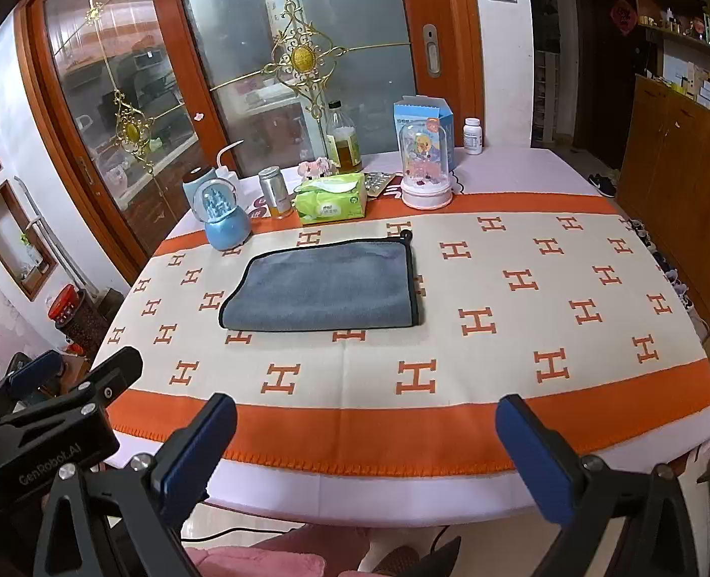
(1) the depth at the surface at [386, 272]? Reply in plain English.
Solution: About 46.3cm from the camera.
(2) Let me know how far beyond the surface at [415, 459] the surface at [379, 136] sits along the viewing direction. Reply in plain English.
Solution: 59.3cm farther.
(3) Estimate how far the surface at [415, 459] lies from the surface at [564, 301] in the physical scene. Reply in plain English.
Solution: roughly 31.2cm
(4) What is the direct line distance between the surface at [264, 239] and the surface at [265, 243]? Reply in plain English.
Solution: Looks like 1.9cm.
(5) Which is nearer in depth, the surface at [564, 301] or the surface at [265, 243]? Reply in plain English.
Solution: the surface at [564, 301]
